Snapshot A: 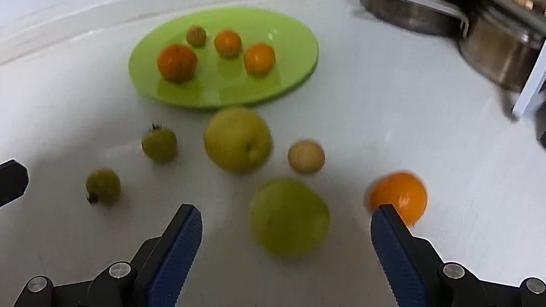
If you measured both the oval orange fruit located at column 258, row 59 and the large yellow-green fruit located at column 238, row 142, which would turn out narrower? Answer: The oval orange fruit.
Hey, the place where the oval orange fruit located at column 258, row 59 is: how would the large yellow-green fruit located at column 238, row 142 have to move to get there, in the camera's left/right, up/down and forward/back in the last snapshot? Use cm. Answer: Right 0.4 cm; up 7.9 cm; forward 9.7 cm.
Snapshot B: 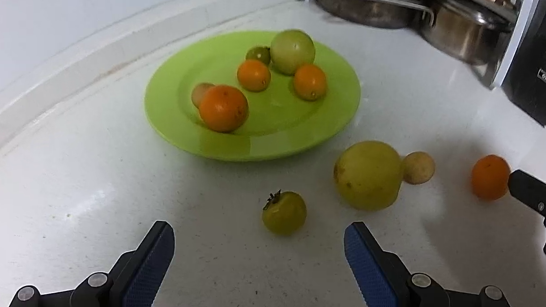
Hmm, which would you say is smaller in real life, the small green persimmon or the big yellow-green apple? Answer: The small green persimmon.
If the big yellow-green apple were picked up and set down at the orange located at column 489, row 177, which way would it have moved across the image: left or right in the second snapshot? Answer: Right.
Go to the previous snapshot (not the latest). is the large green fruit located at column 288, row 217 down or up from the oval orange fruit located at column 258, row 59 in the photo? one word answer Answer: Down.
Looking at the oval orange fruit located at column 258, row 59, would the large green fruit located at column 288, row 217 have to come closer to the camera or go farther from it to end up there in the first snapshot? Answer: Farther.
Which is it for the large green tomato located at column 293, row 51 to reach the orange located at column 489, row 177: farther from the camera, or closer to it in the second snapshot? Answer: Closer.
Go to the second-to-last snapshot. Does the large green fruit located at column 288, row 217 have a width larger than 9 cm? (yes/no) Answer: No.
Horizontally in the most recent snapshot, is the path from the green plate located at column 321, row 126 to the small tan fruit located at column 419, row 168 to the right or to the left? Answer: Right.
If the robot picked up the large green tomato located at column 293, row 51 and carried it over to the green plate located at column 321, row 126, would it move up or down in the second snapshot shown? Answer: Down.
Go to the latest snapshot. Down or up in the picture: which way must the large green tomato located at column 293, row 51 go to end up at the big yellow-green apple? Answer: Down.
